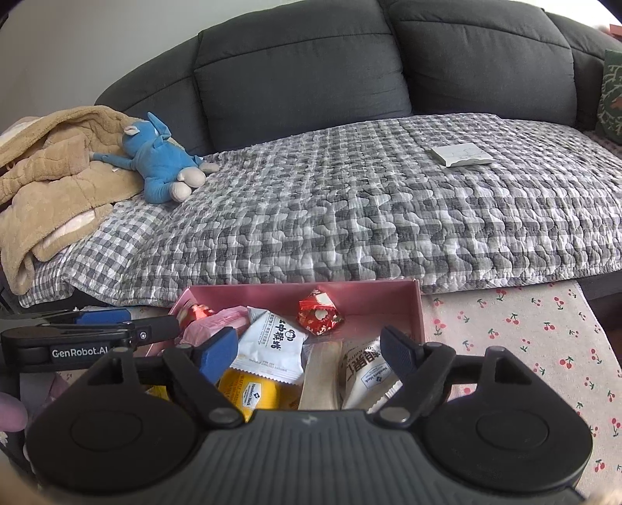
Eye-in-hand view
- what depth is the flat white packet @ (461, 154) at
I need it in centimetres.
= 36
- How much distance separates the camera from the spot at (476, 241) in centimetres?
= 26
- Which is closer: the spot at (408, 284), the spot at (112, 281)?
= spot at (408, 284)
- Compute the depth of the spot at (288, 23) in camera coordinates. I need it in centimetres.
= 59
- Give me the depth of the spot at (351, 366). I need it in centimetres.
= 19
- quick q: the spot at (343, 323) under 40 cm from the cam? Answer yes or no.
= yes
